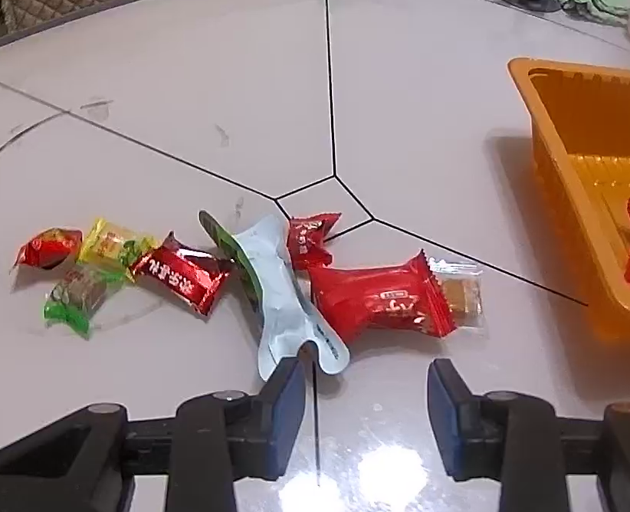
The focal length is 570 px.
Between the spot at 285,197 and the spot at 338,352, what's the distance? Answer in meters.
0.128m.

Is the spot at 492,496 at a shallower depth than the spot at 352,104? Write 1 for yes and 0 for no.
1

Please tell me the depth of the spot at 338,352 as seen from the camera. Answer in meters.
0.274m.

So how far away from us is the spot at 448,90 in this picture? Answer in meters.
0.451m.

How far away from the viewer does the spot at 55,90 sit? Answer in meters.
0.443m.

